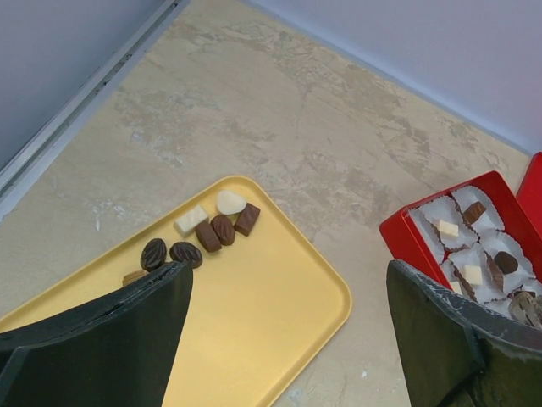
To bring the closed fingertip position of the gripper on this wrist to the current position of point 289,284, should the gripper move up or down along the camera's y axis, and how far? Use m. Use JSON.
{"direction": "down", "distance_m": 0.067}

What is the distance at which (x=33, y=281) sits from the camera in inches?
14.28

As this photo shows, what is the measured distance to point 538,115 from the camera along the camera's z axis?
603 mm

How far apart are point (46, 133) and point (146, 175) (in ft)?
0.429

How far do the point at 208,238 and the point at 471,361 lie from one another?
0.347m

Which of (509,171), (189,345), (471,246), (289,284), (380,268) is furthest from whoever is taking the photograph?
(509,171)

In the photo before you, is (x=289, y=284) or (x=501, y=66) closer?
(x=289, y=284)

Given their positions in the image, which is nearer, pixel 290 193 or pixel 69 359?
pixel 69 359

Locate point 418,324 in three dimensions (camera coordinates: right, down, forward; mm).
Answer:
(44, 36, 103)

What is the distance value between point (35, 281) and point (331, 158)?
37.2 cm

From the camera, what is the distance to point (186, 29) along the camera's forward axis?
55.3 centimetres

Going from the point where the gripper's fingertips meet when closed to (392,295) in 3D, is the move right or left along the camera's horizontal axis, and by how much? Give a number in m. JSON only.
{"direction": "right", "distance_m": 0.039}

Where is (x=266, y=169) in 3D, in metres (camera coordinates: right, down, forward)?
(-0.005, -0.045, 0.482)

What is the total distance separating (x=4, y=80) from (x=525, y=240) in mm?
672

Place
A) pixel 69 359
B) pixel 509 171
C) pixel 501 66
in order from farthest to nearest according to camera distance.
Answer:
pixel 509 171
pixel 501 66
pixel 69 359

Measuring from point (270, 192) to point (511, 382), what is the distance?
0.417 meters

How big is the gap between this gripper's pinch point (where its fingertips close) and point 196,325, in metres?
0.262

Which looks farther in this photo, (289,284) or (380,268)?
(380,268)

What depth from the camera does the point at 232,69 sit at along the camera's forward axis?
1.777 ft

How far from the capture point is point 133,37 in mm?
543

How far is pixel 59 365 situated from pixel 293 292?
14.06 inches

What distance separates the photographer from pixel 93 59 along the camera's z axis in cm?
50.8

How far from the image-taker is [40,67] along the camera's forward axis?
0.433 m

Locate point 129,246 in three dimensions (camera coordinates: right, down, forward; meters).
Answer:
(-0.146, 0.045, 0.394)

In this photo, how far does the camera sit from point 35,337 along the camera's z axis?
7.6 cm

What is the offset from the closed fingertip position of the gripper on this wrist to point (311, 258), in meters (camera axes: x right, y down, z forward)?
(0.042, 0.040, 0.290)

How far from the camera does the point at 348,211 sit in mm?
485
